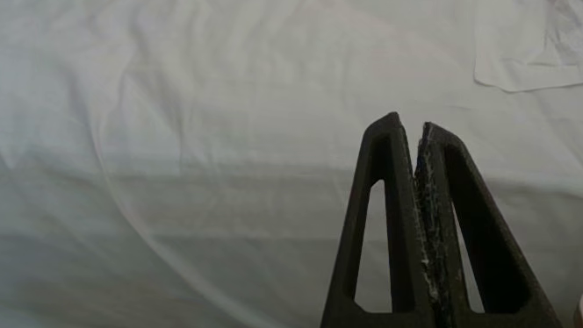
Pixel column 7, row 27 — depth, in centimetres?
52.5 cm
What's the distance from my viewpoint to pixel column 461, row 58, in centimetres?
43.5 cm
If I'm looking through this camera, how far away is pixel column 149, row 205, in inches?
17.3 in
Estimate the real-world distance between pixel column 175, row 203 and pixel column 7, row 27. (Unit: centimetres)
23.4 cm
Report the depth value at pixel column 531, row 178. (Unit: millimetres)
377 mm
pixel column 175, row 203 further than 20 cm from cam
yes
